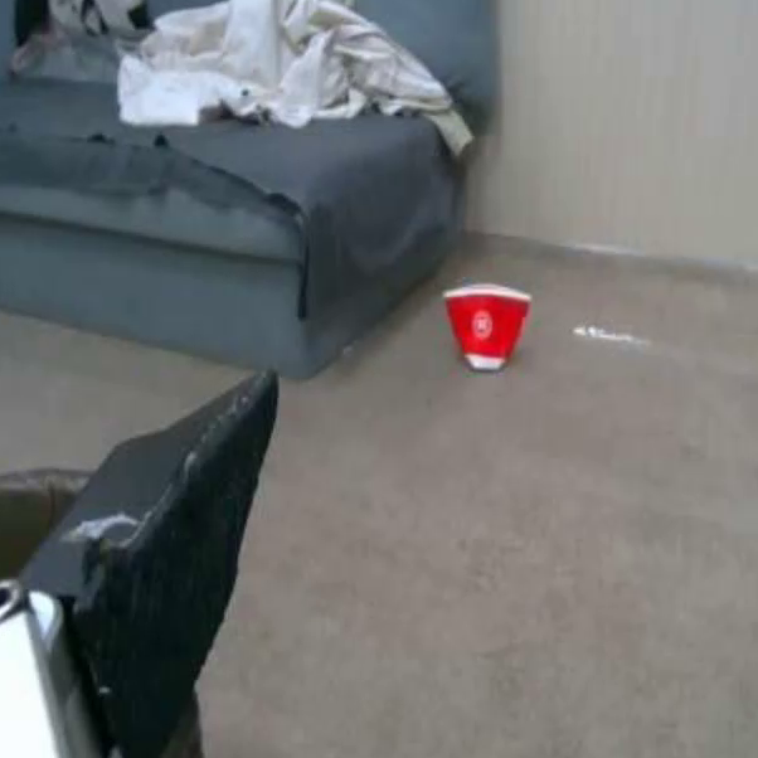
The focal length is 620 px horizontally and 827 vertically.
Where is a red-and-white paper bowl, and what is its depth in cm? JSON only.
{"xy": [489, 314], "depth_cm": 107.4}
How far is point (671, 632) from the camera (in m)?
0.653
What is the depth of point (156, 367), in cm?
111.4
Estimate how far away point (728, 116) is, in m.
1.377
